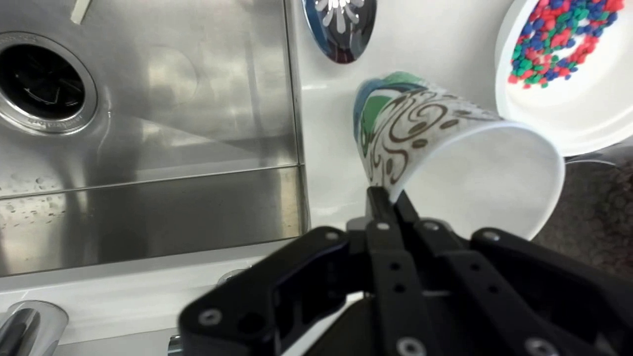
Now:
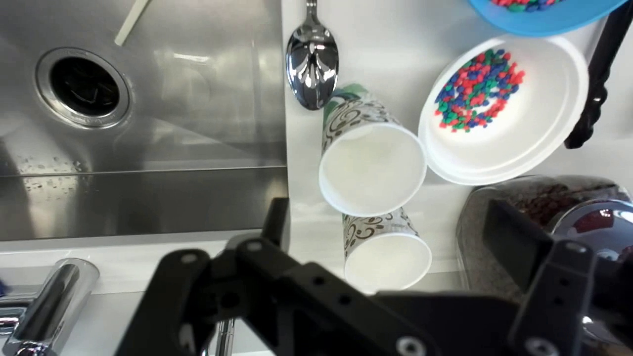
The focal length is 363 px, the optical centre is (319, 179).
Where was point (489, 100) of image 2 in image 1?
[576, 38]
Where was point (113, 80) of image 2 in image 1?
[76, 72]
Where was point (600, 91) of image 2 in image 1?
out of view
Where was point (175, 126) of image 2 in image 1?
[159, 125]
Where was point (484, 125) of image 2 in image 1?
[567, 76]
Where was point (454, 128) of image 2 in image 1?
[527, 83]
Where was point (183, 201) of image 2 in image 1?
[174, 216]
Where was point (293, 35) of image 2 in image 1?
out of view
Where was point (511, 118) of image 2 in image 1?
[605, 63]
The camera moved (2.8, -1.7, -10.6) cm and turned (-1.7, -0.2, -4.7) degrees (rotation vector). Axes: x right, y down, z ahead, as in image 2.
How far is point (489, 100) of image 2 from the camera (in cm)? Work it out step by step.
In image 1: (576, 38)
Lens distortion: small
With the camera's turn undone = (576, 38) rotated by (1.7, 0.2, 4.7) degrees = (592, 47)
Disparity in x = 592 - 489 = 103 px
Pixels from centre = 592 - 319 = 273 px
Depth = (focal length * move right - pixels from centre * move ahead) / disparity = (363 * 2.8 - 273 * (-10.6)) / 103 = (1016.4 - (-2893.8)) / 103 = 3910.2 / 103 = 38.0 cm
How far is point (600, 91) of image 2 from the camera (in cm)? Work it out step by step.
In image 1: out of view, so can't triangulate
Depth ≈ 36.4 cm
